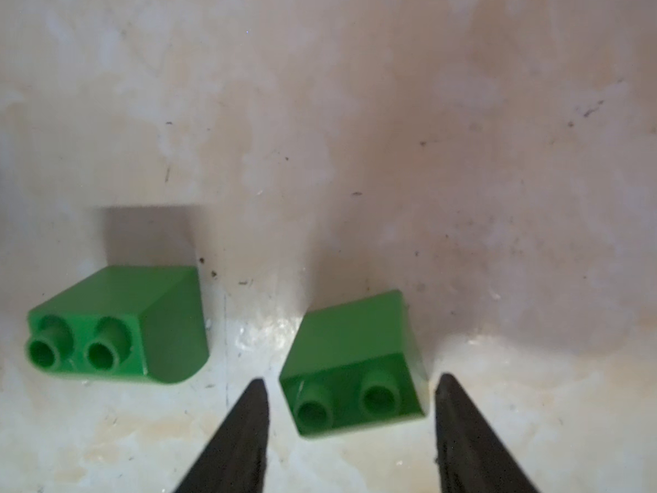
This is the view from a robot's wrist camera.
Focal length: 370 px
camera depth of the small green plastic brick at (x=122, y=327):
9.2 cm
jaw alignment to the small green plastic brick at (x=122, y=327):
left by 5.6 cm; up by 1.9 cm
